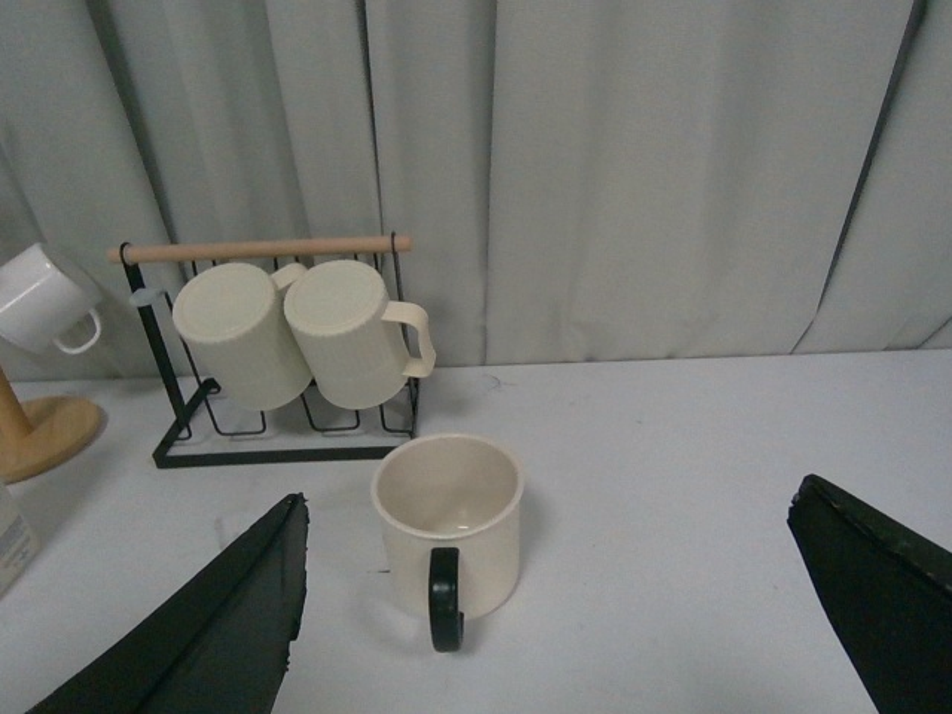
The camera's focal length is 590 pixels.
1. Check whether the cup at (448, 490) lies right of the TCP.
no
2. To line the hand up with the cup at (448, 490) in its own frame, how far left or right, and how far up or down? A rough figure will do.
left: 29 millimeters / down: 218 millimeters
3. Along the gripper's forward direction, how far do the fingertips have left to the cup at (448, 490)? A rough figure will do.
244 millimeters
